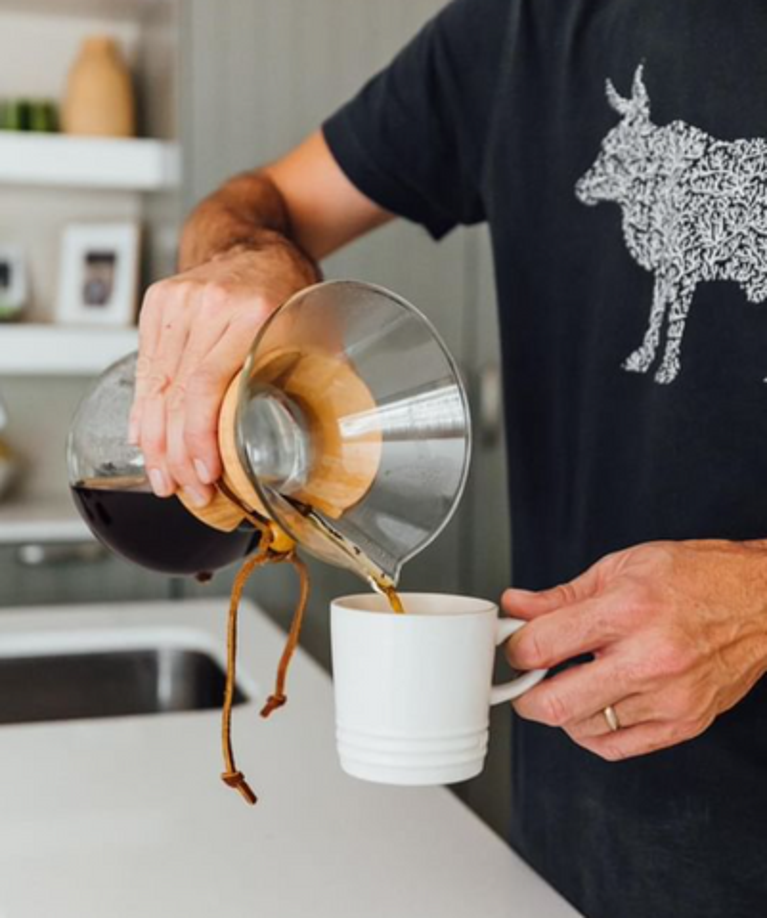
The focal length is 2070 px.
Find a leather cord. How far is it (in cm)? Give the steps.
Pixel: (230, 639)
Edge pixels: (245, 800), (264, 521)
Span in pixels = √((264 − 245)² + (800 − 521)²) = 280 px
Physical span ≈ 15.4 cm
Distance = focal length × physical span / span in pixels = 2070 × 15.4 / 280 = 113.8 cm
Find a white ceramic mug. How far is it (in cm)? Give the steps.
Pixel: (417, 685)
Edge pixels: (389, 783), (444, 595)
Span in pixels = √((444 − 389)² + (783 − 595)²) = 196 px
Physical span ≈ 10.4 cm
Distance = focal length × physical span / span in pixels = 2070 × 10.4 / 196 = 109.8 cm
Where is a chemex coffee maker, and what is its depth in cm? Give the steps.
Pixel: (295, 458)
Edge pixels: (127, 557), (452, 366)
Span in pixels = √((452 − 127)² + (557 − 366)²) = 377 px
Physical span ≈ 21.7 cm
Distance = focal length × physical span / span in pixels = 2070 × 21.7 / 377 = 119.1 cm
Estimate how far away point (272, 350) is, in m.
1.136
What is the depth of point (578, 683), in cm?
111.4
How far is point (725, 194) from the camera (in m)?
1.404
